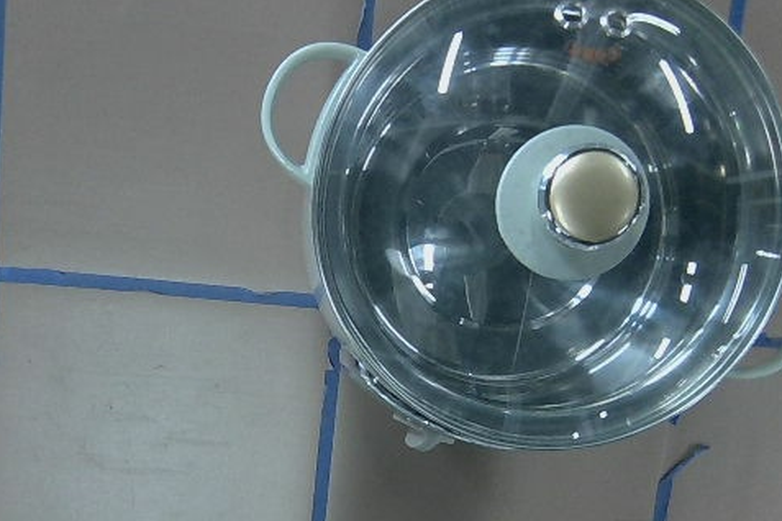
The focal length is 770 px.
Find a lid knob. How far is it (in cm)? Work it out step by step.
Pixel: (595, 189)
Edge pixels: (594, 149), (594, 243)
Size in the image = 243 - 149 = 94 px
Actual size ≈ 3.8 cm
Depth = focal length × actual size / size in the image = 770 × 3.8 / 94 = 31.1 cm
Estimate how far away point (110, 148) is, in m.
0.50
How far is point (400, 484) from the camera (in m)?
0.53
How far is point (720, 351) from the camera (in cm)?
38.2
